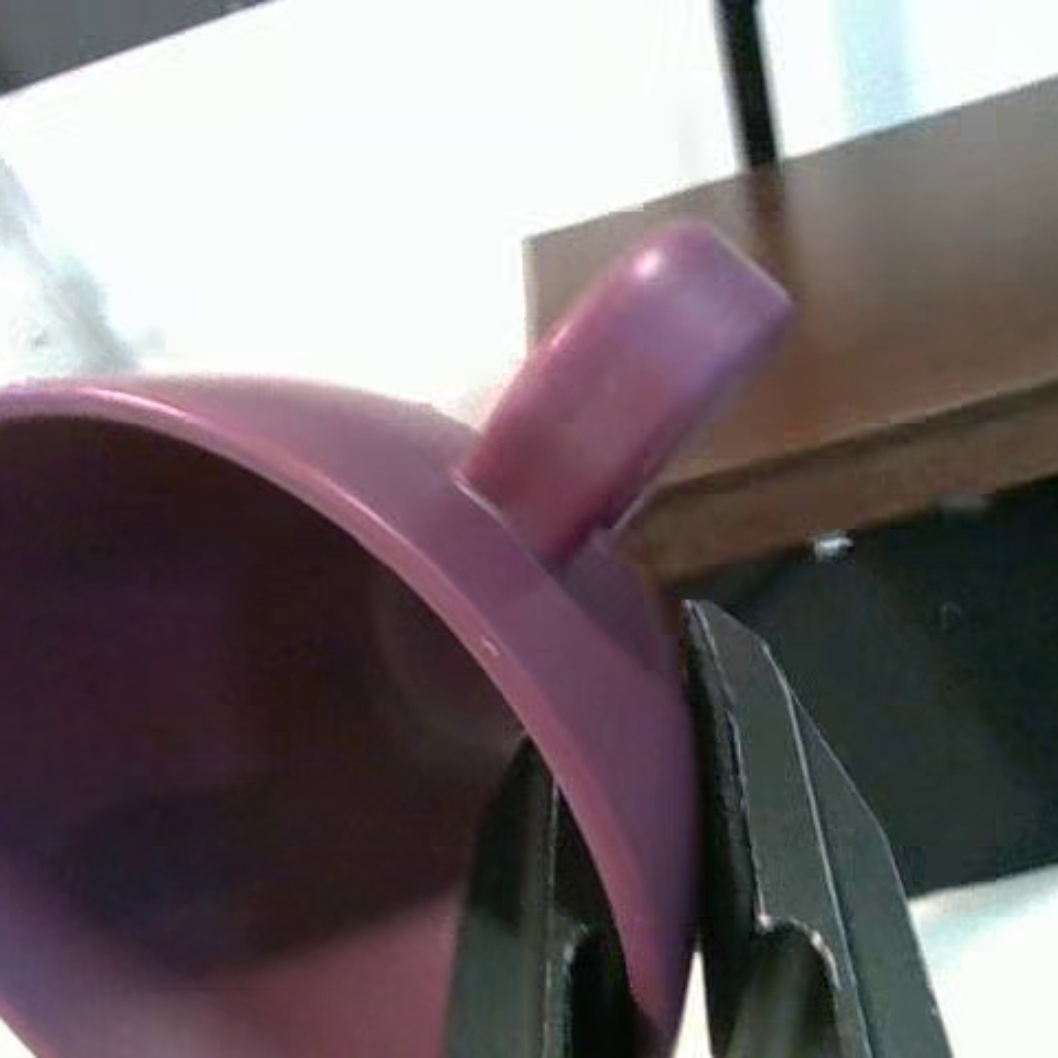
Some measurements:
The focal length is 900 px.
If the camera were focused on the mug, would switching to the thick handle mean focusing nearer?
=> Yes
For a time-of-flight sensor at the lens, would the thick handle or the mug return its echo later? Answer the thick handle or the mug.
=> The mug
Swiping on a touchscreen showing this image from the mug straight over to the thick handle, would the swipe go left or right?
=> Right
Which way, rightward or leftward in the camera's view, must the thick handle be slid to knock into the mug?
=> Leftward
